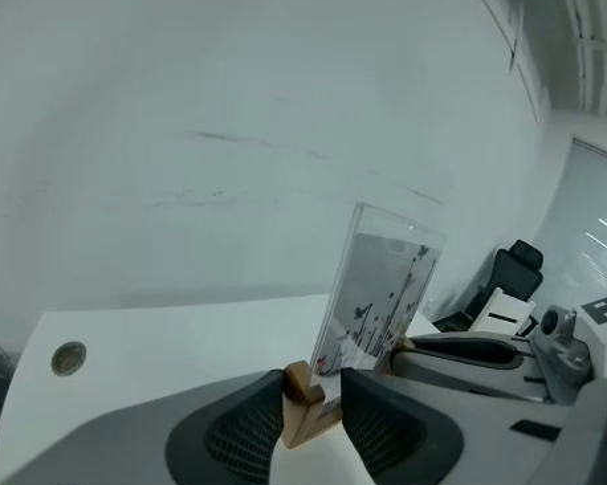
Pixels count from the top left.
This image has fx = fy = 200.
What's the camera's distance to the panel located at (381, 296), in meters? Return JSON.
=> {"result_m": 0.089}
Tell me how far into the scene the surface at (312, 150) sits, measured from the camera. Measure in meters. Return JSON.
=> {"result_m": 0.511}
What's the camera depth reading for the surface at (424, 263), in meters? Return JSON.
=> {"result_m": 0.099}
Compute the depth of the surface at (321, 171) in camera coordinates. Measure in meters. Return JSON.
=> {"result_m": 0.547}
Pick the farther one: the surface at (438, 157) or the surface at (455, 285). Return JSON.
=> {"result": "surface at (455, 285)"}
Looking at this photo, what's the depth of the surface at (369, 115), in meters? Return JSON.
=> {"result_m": 0.520}
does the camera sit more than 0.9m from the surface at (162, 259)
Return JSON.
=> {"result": false}
